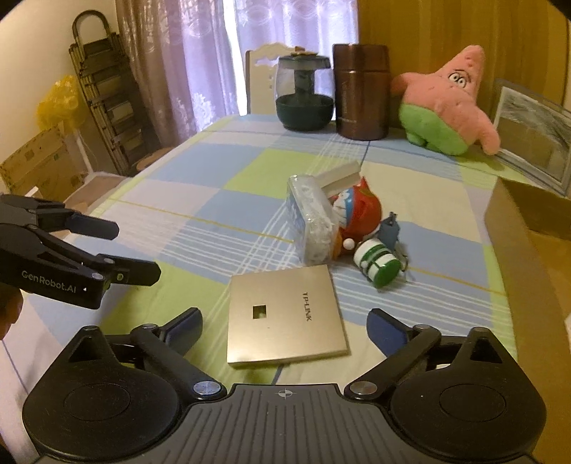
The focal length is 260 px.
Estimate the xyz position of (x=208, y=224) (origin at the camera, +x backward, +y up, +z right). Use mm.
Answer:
(-311, 27, -91)

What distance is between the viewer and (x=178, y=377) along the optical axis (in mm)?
61

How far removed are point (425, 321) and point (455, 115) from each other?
1.183 ft

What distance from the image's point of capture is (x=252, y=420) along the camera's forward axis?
0.05 metres

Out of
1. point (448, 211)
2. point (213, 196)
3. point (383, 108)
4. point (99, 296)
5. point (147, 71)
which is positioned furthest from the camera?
point (147, 71)

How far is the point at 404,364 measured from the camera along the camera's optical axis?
66 millimetres

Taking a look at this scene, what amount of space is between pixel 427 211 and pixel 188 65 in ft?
5.65

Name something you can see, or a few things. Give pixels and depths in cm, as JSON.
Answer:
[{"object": "flat gold TP-LINK panel", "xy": [286, 316], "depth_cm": 20.3}, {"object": "green-and-white bottle", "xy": [377, 262], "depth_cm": 21.1}]

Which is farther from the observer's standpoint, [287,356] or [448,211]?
[448,211]

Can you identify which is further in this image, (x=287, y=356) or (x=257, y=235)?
(x=257, y=235)

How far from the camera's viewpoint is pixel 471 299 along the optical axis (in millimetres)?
199

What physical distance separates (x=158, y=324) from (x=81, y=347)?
16.2 cm

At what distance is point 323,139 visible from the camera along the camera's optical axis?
0.48 meters

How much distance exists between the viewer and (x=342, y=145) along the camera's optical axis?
457 mm

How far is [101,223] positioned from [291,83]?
0.44 meters

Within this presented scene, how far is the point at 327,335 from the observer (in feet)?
0.61

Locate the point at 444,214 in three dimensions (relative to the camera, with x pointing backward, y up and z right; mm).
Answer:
(-291, 40, 200)

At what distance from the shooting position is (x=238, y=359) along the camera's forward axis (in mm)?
177
